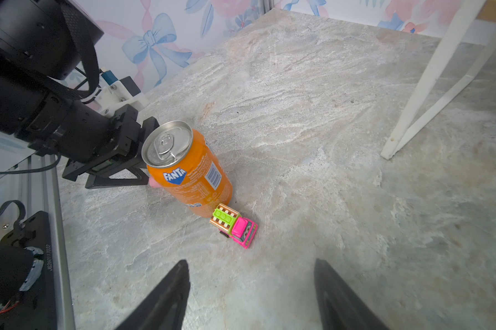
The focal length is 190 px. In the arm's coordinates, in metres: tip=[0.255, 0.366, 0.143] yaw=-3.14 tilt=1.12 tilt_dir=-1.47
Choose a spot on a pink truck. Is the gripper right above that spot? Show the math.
Pink truck: at (244, 229)
Going straight down, the gripper lands at: (275, 291)
Gap right in the picture ≈ -0.028 m
Gap up in the picture ≈ 0.055 m
Picture right, in the arm's axes = (cos(yaw), sin(yaw)) = (cos(-3.14), sin(-3.14)) = (-1.000, -0.002)
Picture up, in the arm's axes = (-sin(yaw), cos(yaw)) = (0.002, -1.000)
Move = gap right · picture right + gap up · picture up = -0.028 · (-1.000, -0.002) + 0.055 · (0.002, -1.000) = (0.028, -0.055) m
Goal = tip + move = (0.255, 0.366) + (0.028, -0.055) = (0.283, 0.311) m
Distance to move = √(0.028² + (-0.055)²) = 0.062 m
Lined up (within 0.02 m)? 0.062 ≥ 0.02, so no
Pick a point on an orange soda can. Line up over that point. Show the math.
Orange soda can: at (181, 162)
Going straight down, the gripper lands at: (275, 291)
Gap right in the picture ≈ -0.066 m
Gap up in the picture ≈ 0.087 m
Picture right, in the arm's axes = (cos(yaw), sin(yaw)) = (cos(-3.14), sin(-3.14)) = (-1.000, -0.002)
Picture up, in the arm's axes = (-sin(yaw), cos(yaw)) = (0.002, -1.000)
Move = gap right · picture right + gap up · picture up = -0.066 · (-1.000, -0.002) + 0.087 · (0.002, -1.000) = (0.066, -0.087) m
Goal = tip + move = (0.255, 0.366) + (0.066, -0.087) = (0.321, 0.279) m
Distance to move = √(0.066² + (-0.087)²) = 0.109 m
Lined up already (within 0.02 m)? 0.109 ≥ 0.02, so no
